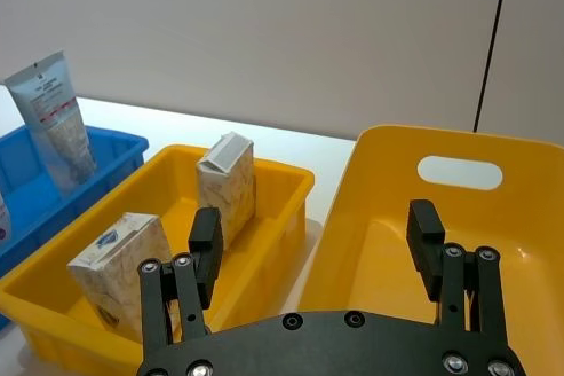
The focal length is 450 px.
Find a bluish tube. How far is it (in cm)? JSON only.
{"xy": [52, 119], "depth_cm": 46.0}
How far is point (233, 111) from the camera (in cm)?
71.6
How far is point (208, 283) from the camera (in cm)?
15.5
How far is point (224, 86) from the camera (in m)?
0.70
